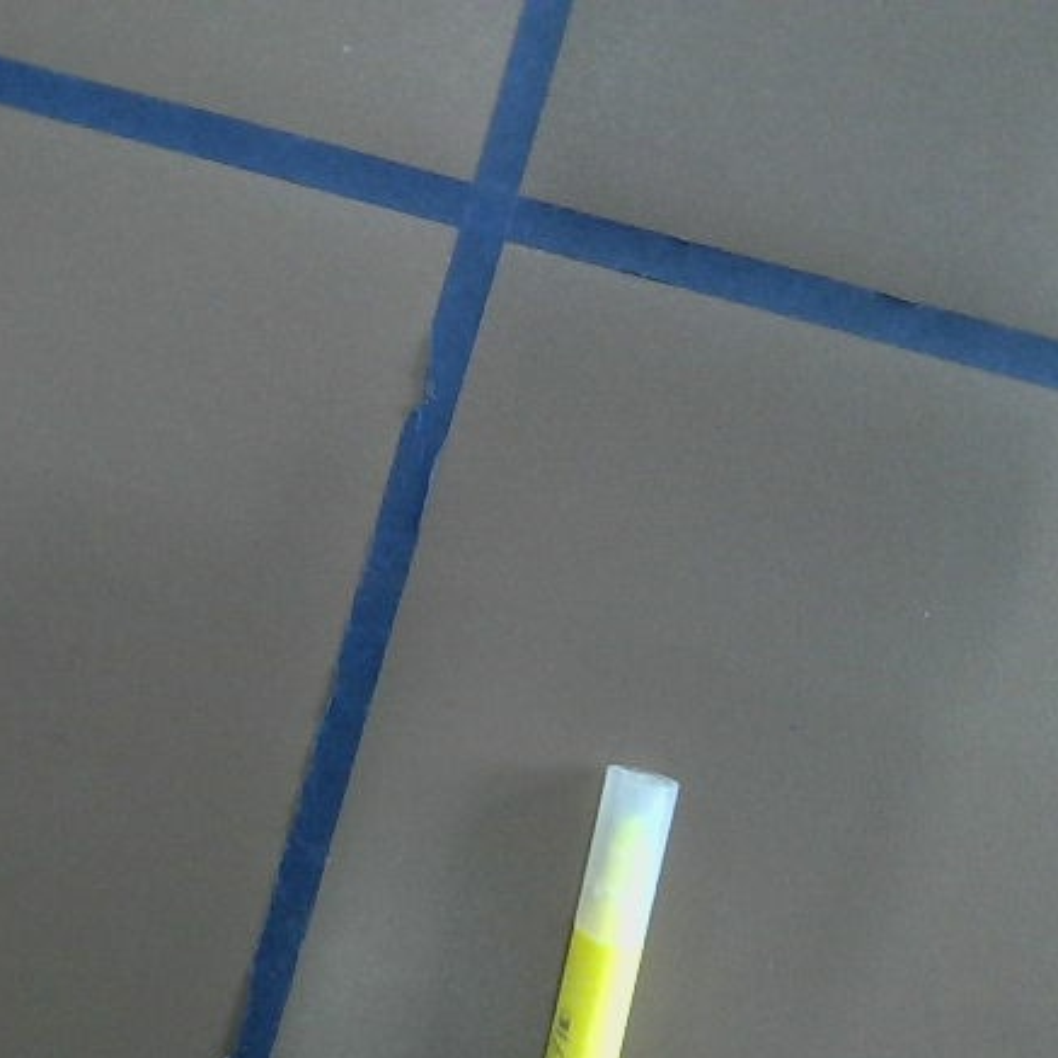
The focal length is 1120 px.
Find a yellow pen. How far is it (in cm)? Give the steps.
Location: (635, 812)
Endpoints: (567, 962), (635, 977)
Size in pixels = √((635 - 567)² + (977 - 962)²) = 70 px
Physical size ≈ 1.5 cm
Depth = focal length · physical size / size in pixels = 1120 · 1.5 / 70 = 24.0 cm
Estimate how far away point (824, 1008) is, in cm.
25.0
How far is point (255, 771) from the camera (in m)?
0.254
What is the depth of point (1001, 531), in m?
0.242
